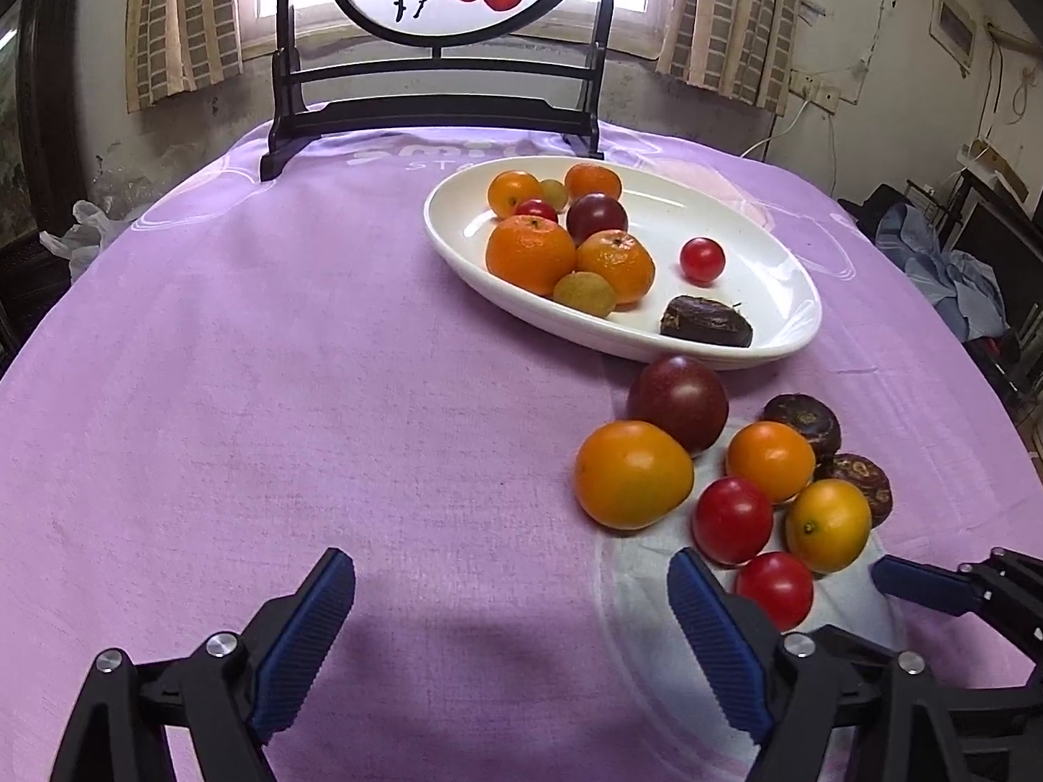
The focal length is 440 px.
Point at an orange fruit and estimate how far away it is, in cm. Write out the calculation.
Pixel: (634, 475)
Endpoints: (589, 515), (669, 435)
Apparent size = sqrt((669 - 589)**2 + (515 - 435)**2) = 113 px
Real size ~ 3.8 cm
Distance from the camera = focal length * real size / apparent size = 440 * 3.8 / 113 = 14.8 cm
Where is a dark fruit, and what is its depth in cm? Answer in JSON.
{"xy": [674, 394], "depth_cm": 15.3}
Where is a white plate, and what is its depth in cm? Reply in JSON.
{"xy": [766, 280], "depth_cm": 26.2}
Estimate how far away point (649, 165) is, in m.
0.404
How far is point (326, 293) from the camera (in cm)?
21.9
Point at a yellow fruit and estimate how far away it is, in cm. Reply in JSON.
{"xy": [830, 517], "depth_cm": 12.8}
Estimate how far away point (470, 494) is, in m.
0.157
